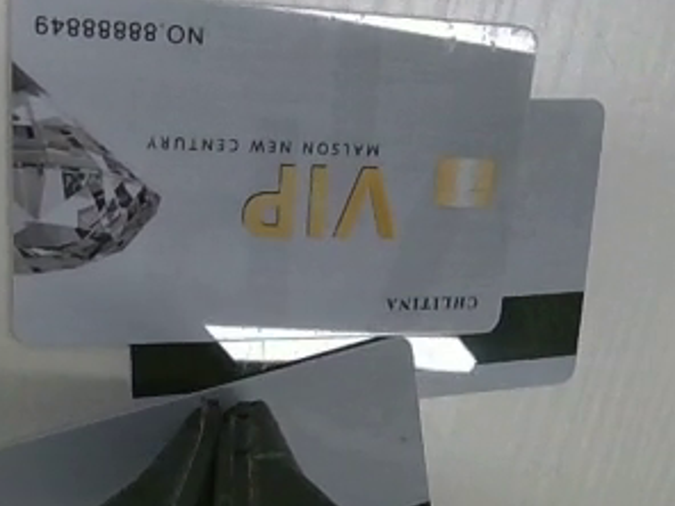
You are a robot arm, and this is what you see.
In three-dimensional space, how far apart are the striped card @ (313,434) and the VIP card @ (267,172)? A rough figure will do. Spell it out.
Forty-seven millimetres
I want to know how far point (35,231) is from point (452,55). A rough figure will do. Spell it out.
Seventy-two millimetres
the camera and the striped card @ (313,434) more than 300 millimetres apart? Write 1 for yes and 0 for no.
0
